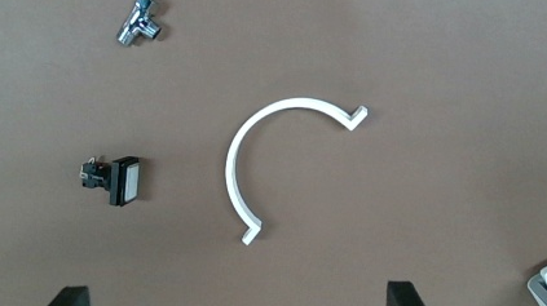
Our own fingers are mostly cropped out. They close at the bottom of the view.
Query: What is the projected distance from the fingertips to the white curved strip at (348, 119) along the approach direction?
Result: about 14.7in
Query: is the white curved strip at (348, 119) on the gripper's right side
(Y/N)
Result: Y
